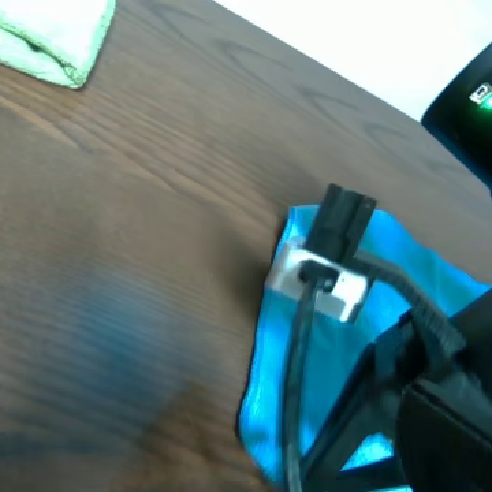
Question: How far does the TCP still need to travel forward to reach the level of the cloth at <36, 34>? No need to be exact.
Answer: 26 centimetres.

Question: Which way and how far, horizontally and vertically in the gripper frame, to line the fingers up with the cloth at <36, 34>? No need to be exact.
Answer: 10 centimetres left, then 7 centimetres up.

